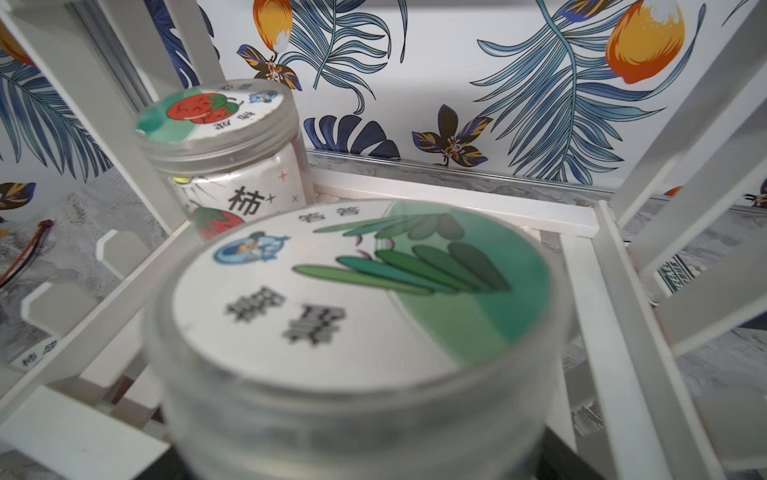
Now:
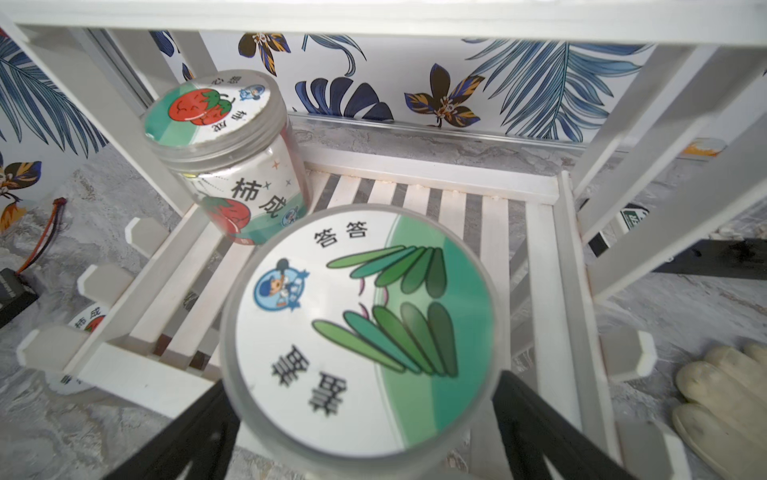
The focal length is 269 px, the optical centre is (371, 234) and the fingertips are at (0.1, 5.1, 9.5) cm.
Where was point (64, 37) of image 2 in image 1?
[57, 15]
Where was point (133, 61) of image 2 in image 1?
[136, 58]
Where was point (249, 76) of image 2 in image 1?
[262, 83]
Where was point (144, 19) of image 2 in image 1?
out of view
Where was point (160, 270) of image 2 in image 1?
[133, 295]
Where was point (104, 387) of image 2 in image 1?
[26, 452]
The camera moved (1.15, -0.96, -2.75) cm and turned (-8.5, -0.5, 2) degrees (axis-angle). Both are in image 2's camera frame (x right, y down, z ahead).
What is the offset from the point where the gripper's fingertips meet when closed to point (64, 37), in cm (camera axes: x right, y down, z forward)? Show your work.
Same point in image 1: (57, 15)
Lens distortion: small
With the camera's turn undone = (57, 15) rotated by (8.5, 0.5, -2) degrees = (8, -44)
Shift in y = -44 - 37 = -81 px
Pixels from centre = -44 - 234 = -278 px
Depth = (focal length * move down - pixels from centre * move ahead) / shift = (269 * (-0.96) - (-278) * (-2.75)) / (-81) = (-258.24 - 764.5) / (-81) = -1022.74 / (-81) = 12.6 cm
Right of the camera: about -14.5 cm
Down from the camera: about -8.7 cm
From the fingertips = (right, down, depth) - fingertips = (-14.5, -8.7, 12.6) - (0.1, 5.1, 9.5) = (-14.6, -13.8, 3.1) cm
Would the fingertips close on that exact spot? no
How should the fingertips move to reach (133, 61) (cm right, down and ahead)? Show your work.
Same point in image 1: (136, 58)
Lens distortion: small
With the camera's turn undone = (136, 58) rotated by (8.5, 0.5, -2) degrees = (106, 6)
Shift in y = 6 - 61 = -55 px
Pixels from centre = 6 - 234 = -228 px
Depth = (focal length * move down - pixels from centre * move ahead) / shift = (269 * (-0.96) - (-228) * (-2.75)) / (-55) = (-258.24 - 627) / (-55) = -885.24 / (-55) = 16.1 cm
Right of the camera: about -14.3 cm
Down from the camera: about -9.7 cm
From the fingertips = (right, down, depth) - fingertips = (-14.3, -9.7, 16.1) - (0.1, 5.1, 9.5) = (-14.4, -14.8, 6.6) cm
Would the fingertips close on that exact spot? no
